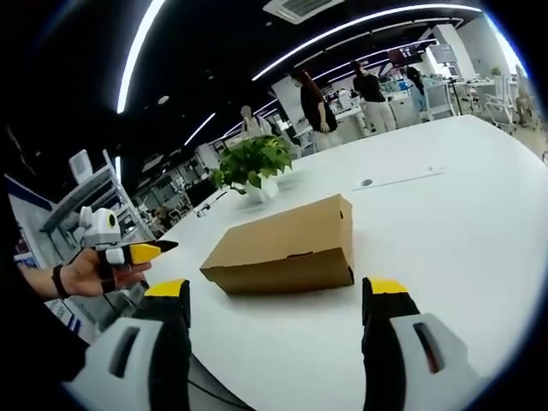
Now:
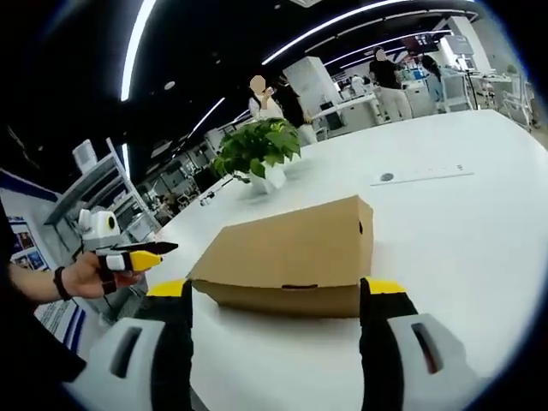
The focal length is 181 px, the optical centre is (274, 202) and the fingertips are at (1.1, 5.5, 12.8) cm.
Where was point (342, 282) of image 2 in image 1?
[331, 248]
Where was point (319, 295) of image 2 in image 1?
[315, 264]
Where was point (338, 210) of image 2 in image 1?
[324, 205]
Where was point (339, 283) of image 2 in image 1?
[329, 249]
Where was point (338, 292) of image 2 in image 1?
[329, 257]
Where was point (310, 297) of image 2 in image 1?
[308, 266]
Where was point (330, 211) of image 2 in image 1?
[318, 206]
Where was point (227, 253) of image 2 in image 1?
[237, 245]
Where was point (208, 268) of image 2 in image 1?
[221, 257]
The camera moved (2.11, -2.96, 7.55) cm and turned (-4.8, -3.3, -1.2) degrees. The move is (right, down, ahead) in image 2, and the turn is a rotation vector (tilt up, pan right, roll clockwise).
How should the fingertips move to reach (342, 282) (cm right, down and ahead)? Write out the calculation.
Match in image 1: (331, 248)
Lens distortion: too large to triangulate
Estimated depth ≈ 14.1 cm
Right of the camera ≈ 6.1 cm
Down from the camera ≈ 7.2 cm
From the fingertips = (right, down, depth) − fingertips = (6.1, 7.2, 14.1) − (1.1, 5.5, 12.8) = (5.0, 1.7, 1.3) cm
Between the fingers? maybe
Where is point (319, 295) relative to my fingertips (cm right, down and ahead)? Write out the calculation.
Match in image 1: (315, 264)
Lens distortion: too large to triangulate
Estimated depth ≈ 16.0 cm
Right of the camera ≈ 4.5 cm
Down from the camera ≈ 9.4 cm
From the fingertips = (right, down, depth) − fingertips = (4.5, 9.4, 16.0) − (1.1, 5.5, 12.8) = (3.4, 3.9, 3.2) cm
Between the fingers? no
